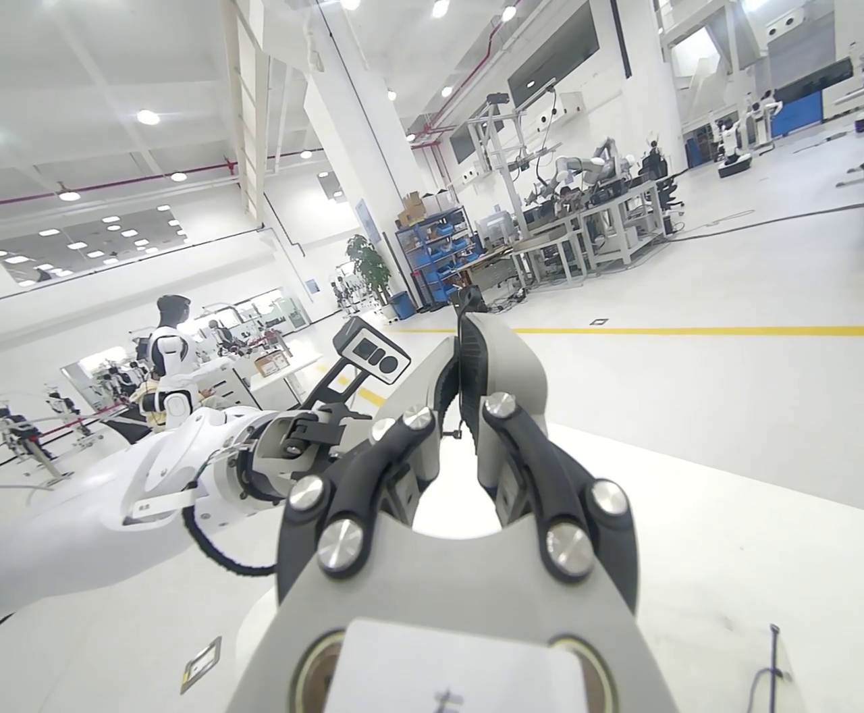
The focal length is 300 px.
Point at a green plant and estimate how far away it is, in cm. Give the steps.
Location: (370, 266)
Edge pixels: (349, 240), (388, 291)
Apparent size = √((388 − 349)² + (291 − 240)²) = 64 px
Actual size ≈ 116.5 cm
Depth = focal length × actual size ÷ apparent size = 300 × 116.5 ÷ 64 = 546.1 cm
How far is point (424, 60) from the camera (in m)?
5.960
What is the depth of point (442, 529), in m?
0.486
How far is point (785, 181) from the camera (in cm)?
413.4
